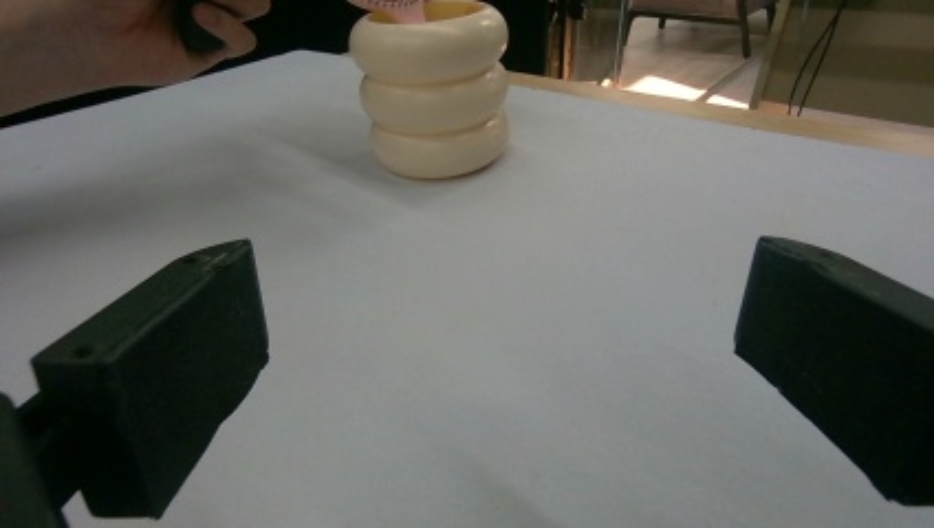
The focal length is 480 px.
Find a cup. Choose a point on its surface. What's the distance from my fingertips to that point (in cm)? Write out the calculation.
Where the fingertips would meet: pixel (504, 291), depth ≈ 11.2 cm
Cup: pixel (432, 89), depth ≈ 29.5 cm
Ahead = object depth - fingertip depth = 29.5 - 11.2 = 18.3 cm
Right of the fingertips ≈ -2.9 cm
Down from the fingertips ≈ -11.4 cm
Total distance = √(ahead² + right² + down²) = √(18.3² + (-2.9)² + (-11.4)²) = 21.8 cm
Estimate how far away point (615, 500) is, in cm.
15.1
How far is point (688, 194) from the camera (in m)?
0.30
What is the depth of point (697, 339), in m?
0.20
